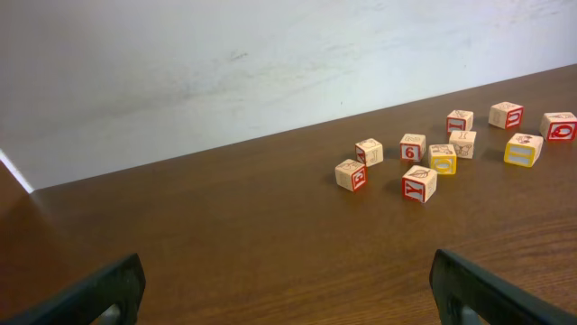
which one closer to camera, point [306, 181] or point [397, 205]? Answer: point [397, 205]
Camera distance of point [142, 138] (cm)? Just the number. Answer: 61.4
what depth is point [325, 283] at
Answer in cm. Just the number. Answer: 28.9
